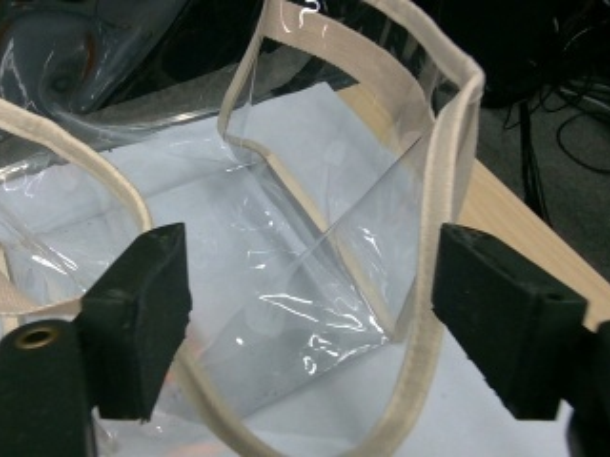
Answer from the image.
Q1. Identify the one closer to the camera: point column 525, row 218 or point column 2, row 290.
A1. Point column 2, row 290.

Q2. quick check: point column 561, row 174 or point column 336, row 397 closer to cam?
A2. Point column 336, row 397.

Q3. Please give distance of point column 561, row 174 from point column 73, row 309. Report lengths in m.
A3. 1.499 metres.

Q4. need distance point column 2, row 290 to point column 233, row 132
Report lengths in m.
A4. 0.227 metres.

